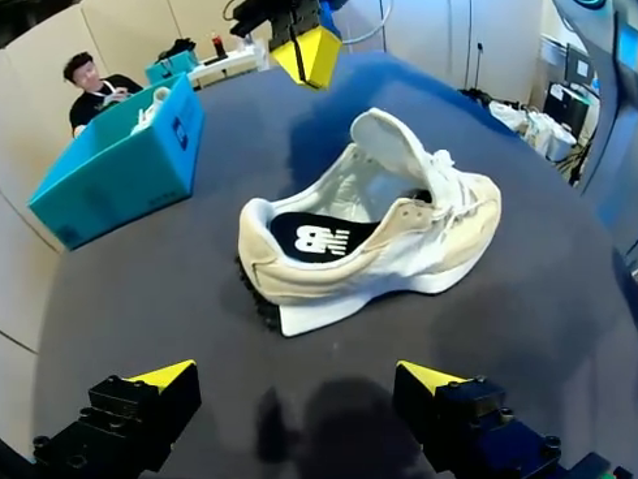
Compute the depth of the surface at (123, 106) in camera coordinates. 515 mm
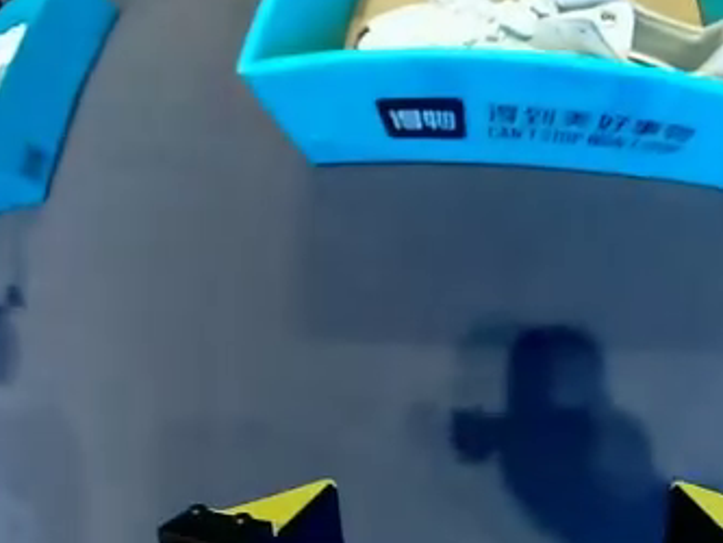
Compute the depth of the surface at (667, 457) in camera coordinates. 266 mm
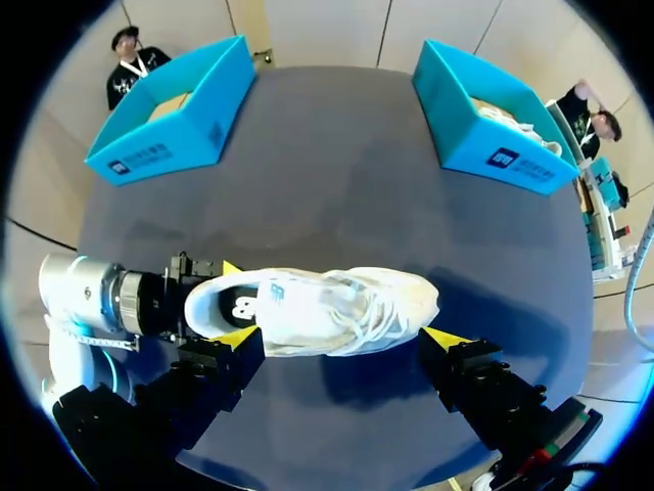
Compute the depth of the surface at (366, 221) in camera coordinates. 311 mm
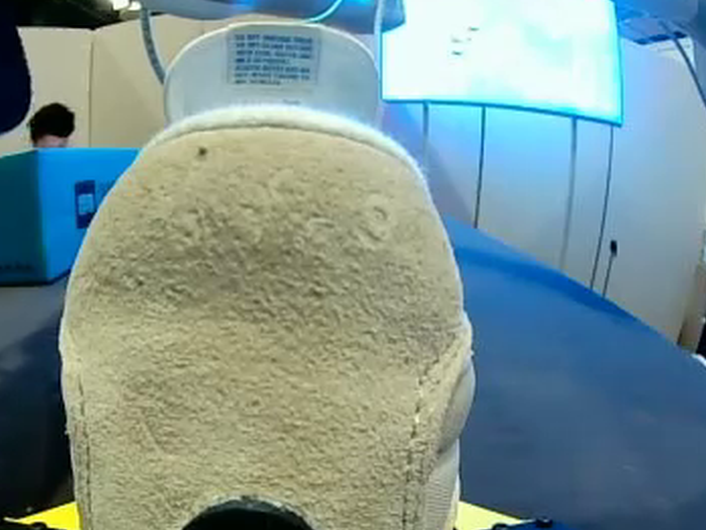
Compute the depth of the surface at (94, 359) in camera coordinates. 58 mm
